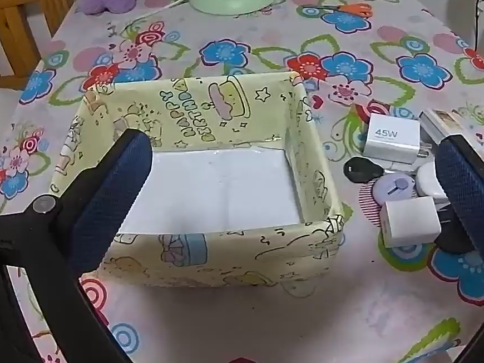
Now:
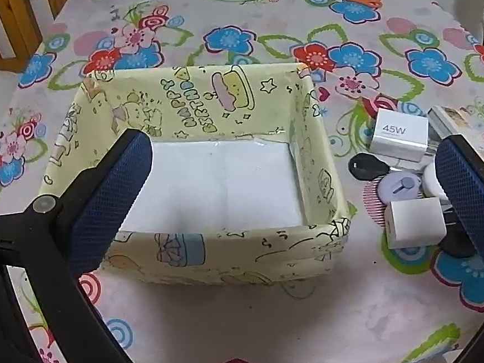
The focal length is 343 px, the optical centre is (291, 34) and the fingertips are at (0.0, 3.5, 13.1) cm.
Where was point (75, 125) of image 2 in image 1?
[79, 137]
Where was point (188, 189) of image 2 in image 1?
[189, 196]
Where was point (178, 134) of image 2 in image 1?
[177, 143]
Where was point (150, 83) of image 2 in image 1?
[149, 95]
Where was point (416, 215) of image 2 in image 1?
[411, 214]
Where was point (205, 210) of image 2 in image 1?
[206, 214]
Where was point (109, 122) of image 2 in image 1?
[111, 133]
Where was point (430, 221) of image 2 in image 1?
[425, 219]
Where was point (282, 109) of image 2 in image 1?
[277, 117]
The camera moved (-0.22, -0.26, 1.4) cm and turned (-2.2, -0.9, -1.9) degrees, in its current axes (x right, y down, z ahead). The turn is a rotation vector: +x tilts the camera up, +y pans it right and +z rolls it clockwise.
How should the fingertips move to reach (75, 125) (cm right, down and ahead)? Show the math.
Same point in image 1: (79, 137)
Lens distortion: too large to triangulate
Estimated depth ≈ 22.0 cm
Right of the camera ≈ -16.6 cm
Down from the camera ≈ 7.1 cm
Offset = (right, down, depth) - fingertips = (-16.6, 7.1, 22.0) - (0.0, 3.5, 13.1) = (-16.6, 3.6, 8.9) cm
Between the fingers? no
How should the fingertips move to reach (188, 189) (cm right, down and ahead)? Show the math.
Same point in image 1: (189, 196)
Lens distortion: too large to triangulate
Estimated depth ≈ 27.3 cm
Right of the camera ≈ -9.2 cm
Down from the camera ≈ 13.9 cm
Offset = (right, down, depth) - fingertips = (-9.2, 13.9, 27.3) - (0.0, 3.5, 13.1) = (-9.2, 10.4, 14.2) cm
Between the fingers? no
